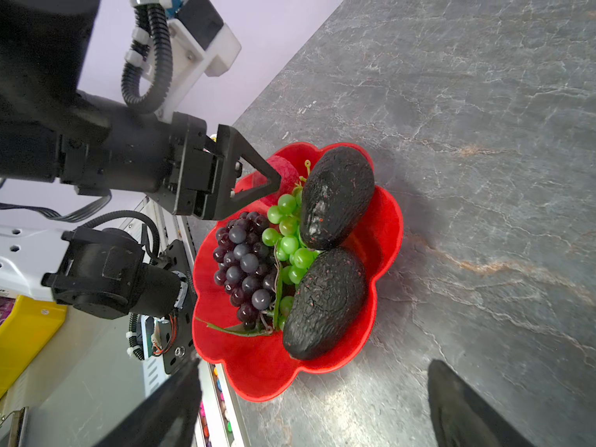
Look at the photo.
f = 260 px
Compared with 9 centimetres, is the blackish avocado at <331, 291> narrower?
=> yes
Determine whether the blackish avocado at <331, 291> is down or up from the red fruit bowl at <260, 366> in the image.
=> up
